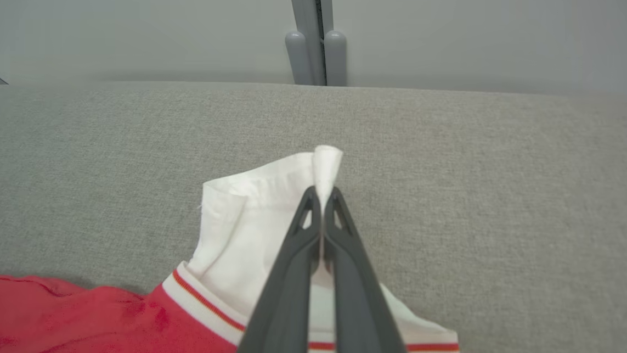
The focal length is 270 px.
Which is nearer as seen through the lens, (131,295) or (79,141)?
(131,295)

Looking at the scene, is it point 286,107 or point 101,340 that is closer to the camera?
point 101,340

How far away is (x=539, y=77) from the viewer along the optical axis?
1.430 ft

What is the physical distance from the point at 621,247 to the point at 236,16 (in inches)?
21.28

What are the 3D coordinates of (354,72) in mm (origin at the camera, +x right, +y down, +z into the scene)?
(80, -203, 520)

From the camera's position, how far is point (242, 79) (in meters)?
0.581

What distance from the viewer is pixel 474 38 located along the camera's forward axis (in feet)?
1.333

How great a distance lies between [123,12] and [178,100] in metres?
0.391

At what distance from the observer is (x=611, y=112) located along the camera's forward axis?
7.86 inches

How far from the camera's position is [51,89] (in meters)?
0.288

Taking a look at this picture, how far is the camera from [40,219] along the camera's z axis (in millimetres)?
195

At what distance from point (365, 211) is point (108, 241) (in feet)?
0.561

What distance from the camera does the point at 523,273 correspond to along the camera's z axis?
5.62 inches

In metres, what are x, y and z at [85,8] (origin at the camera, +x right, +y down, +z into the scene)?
(-0.423, -0.311, 0.490)

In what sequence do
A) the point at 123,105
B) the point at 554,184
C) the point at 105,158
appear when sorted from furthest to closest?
the point at 123,105
the point at 105,158
the point at 554,184

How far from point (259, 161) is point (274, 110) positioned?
0.056m

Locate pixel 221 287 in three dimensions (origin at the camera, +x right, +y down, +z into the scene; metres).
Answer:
(-0.050, 0.061, 0.146)

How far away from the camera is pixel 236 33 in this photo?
483 millimetres

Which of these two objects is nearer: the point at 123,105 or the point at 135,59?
the point at 123,105

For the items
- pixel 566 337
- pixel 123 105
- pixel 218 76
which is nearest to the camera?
pixel 566 337

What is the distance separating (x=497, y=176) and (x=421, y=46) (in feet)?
1.140

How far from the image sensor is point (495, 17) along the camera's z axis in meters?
0.371

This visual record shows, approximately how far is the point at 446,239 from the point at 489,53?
413 mm
